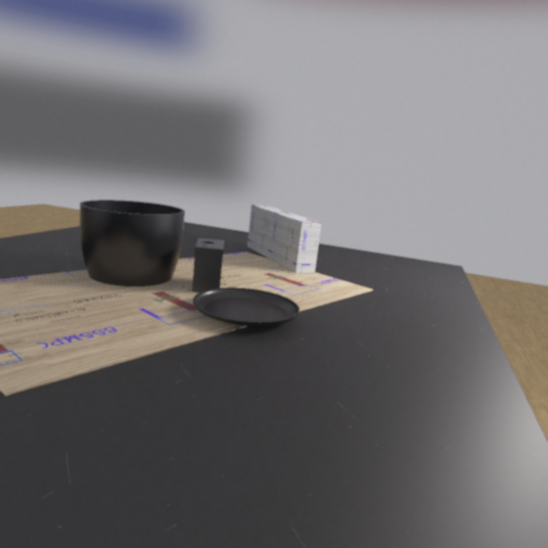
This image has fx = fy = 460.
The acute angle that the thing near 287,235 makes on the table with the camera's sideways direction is 64°.
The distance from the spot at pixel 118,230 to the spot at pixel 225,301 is 17.4 centimeters.
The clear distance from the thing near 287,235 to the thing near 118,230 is 21.6 centimeters.
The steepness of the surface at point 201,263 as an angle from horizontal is 90°.
